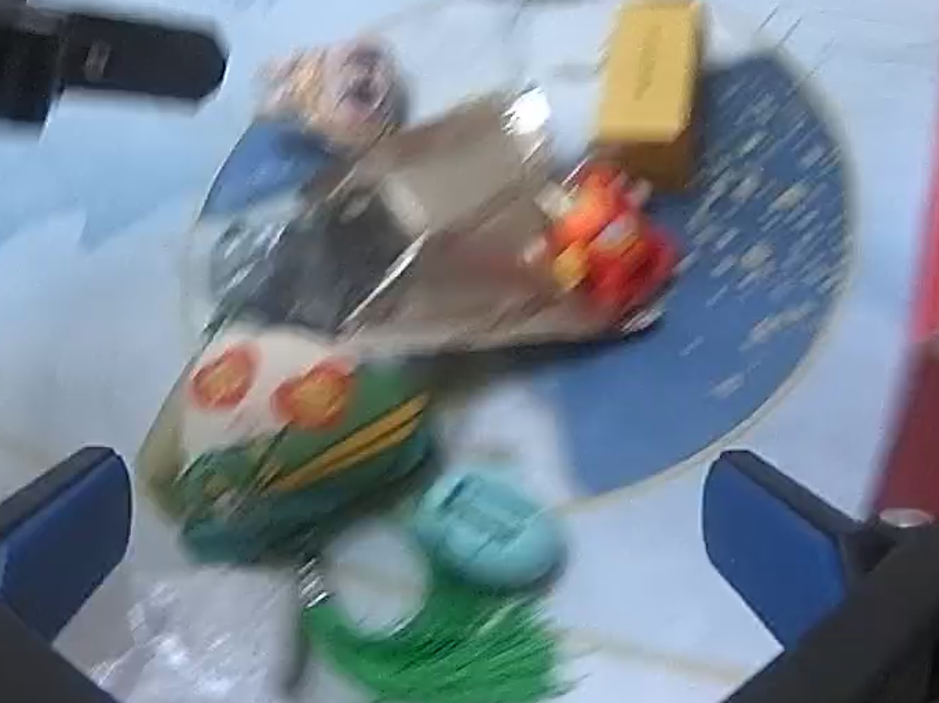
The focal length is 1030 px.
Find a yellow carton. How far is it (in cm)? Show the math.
Pixel: (647, 102)
Endpoints: (602, 88), (695, 93)
Size in the image = √((695 − 602)² + (93 − 88)²) = 93 px
Real size ≈ 3.2 cm
Distance = focal length × real size / size in the image = 1030 × 3.2 / 93 = 35.4 cm
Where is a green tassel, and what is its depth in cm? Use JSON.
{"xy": [471, 648], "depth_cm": 26.4}
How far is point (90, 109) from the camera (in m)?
0.473
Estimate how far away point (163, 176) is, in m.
0.428
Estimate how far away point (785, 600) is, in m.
0.101
